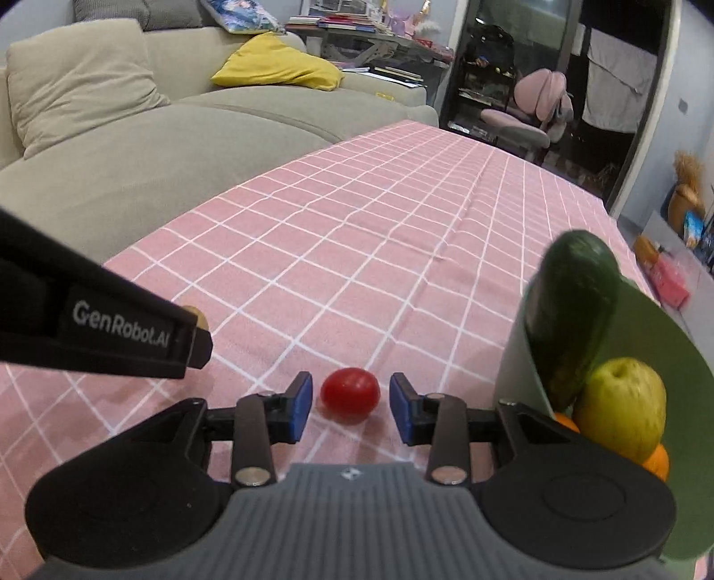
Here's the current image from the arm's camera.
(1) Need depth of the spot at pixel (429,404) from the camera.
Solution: The depth is 10 centimeters.
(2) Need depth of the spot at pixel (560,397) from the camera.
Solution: The depth is 13 centimeters.
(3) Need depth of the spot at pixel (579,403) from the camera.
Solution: The depth is 14 centimeters.
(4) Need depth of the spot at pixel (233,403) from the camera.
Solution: The depth is 16 centimeters.
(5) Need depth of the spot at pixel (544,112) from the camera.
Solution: The depth is 157 centimeters.
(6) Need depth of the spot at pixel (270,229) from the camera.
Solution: The depth is 30 centimeters.
